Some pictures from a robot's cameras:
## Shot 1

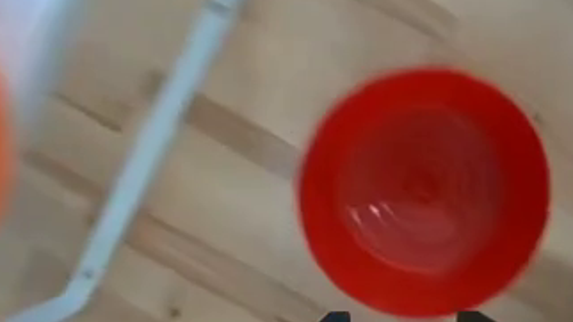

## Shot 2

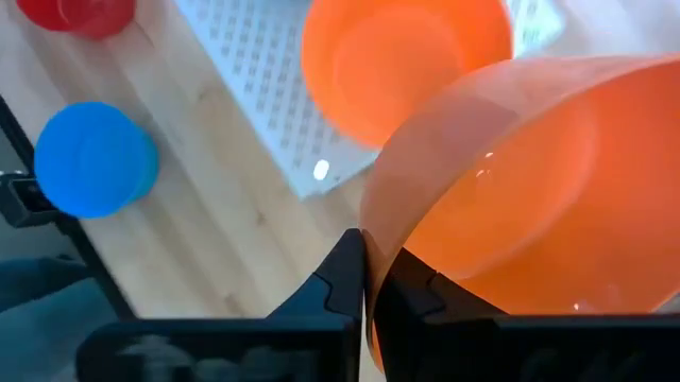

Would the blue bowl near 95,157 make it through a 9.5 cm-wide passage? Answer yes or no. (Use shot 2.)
no
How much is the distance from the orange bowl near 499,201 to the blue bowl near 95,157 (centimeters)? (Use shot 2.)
That's roughly 42.5 cm.
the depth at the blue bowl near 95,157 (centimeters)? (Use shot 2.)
It's 38.9 cm away.
